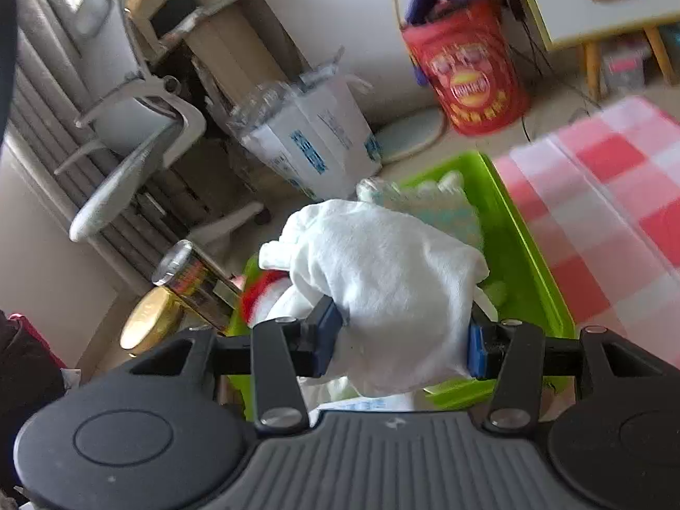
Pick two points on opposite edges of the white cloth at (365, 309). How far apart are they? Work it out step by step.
Real span ≈ 6.3 cm
Edges: (332, 378), (412, 216)
Span in the image = √((412 - 332)² + (378 - 216)²) = 181 px
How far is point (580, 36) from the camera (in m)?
0.76
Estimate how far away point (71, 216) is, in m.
1.15
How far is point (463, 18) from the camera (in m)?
0.85
